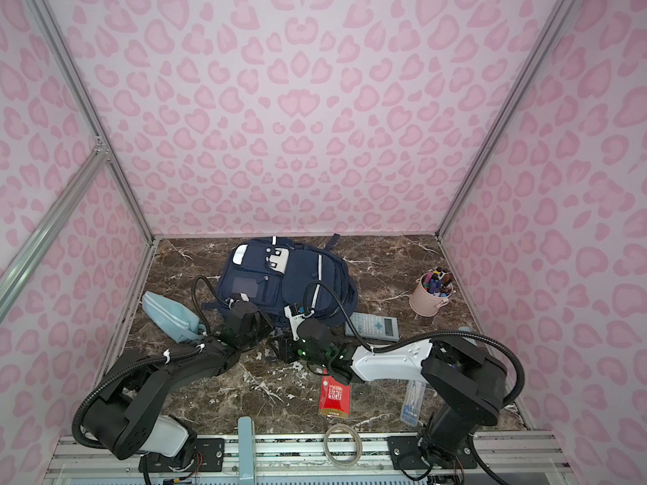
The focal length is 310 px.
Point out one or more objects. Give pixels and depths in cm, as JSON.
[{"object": "teal ruler stand post", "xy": [246, 426], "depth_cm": 74.0}, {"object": "clear tape roll", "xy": [360, 445], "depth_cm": 74.4}, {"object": "aluminium base rail frame", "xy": [349, 456], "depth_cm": 75.9}, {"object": "pink pen holder cup", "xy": [431, 291], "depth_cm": 91.5}]
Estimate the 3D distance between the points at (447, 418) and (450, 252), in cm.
83.2
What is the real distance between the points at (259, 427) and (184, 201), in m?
0.80
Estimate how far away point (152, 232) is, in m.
1.26
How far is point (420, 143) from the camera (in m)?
0.98
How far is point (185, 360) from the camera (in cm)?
54.3
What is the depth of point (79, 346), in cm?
86.5
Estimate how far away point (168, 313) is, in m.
0.95
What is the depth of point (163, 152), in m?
1.00
